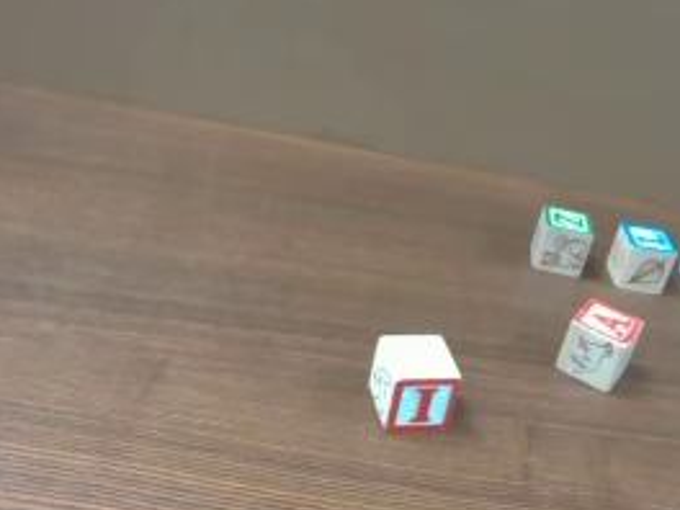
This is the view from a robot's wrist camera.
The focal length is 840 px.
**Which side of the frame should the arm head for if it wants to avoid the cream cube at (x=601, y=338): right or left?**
Left.

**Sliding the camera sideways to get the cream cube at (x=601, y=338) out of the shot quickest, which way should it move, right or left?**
Left.

